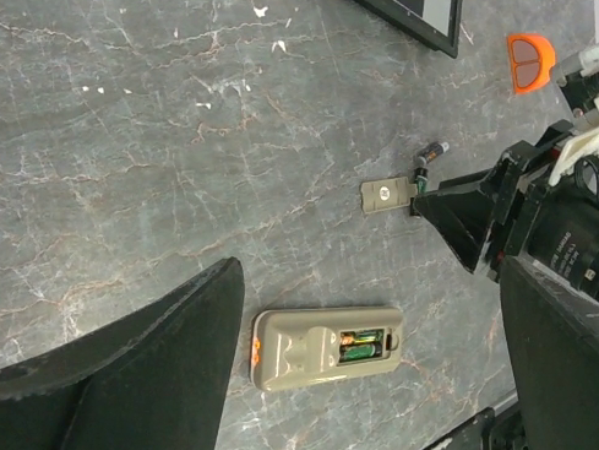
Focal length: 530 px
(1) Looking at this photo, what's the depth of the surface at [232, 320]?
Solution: It's 0.142 m away.
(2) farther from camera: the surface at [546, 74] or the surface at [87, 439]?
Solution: It's the surface at [546, 74].
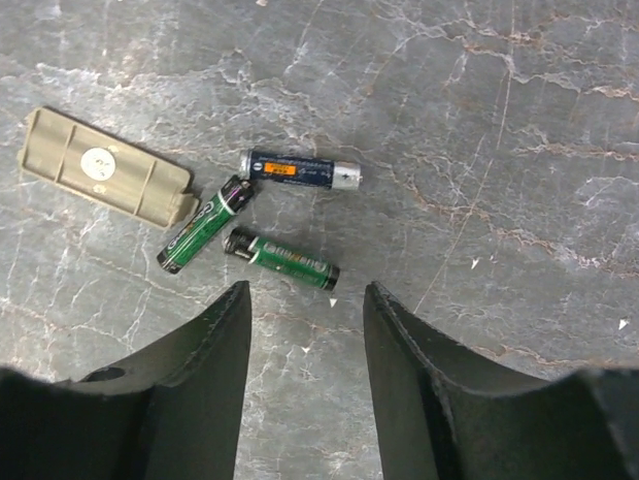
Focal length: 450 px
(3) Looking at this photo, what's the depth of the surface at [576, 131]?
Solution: It's 0.162 m away.
